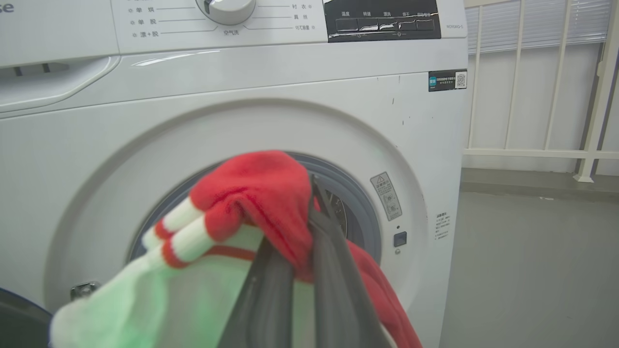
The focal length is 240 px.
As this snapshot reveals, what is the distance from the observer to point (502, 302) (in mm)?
751

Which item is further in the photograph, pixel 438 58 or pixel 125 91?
pixel 438 58

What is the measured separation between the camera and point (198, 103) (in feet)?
0.754

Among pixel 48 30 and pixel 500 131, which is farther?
pixel 500 131

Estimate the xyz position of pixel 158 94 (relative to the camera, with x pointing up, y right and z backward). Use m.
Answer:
(0.068, -0.139, -0.218)

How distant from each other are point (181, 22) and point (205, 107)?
0.252ft

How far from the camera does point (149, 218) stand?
260 mm

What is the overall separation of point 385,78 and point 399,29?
0.190 feet

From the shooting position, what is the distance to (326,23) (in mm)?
247

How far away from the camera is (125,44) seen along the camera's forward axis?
0.202 meters

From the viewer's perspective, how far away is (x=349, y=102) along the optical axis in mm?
272

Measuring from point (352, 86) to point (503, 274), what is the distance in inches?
40.52

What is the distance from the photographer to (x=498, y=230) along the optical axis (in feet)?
3.625

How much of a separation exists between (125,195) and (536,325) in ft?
3.489

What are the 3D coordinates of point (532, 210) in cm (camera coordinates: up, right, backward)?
(-22.8, 118.9, -121.6)

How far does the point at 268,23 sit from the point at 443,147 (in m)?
0.273

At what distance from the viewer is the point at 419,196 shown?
0.347 m

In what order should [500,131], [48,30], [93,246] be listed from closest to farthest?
[48,30]
[93,246]
[500,131]

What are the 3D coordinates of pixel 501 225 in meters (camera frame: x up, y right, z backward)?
(-0.285, 0.944, -1.130)

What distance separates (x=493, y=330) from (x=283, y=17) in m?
0.962

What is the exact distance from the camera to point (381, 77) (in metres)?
0.276

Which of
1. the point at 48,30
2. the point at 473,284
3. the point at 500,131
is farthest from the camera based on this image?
the point at 500,131

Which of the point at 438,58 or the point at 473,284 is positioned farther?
the point at 473,284
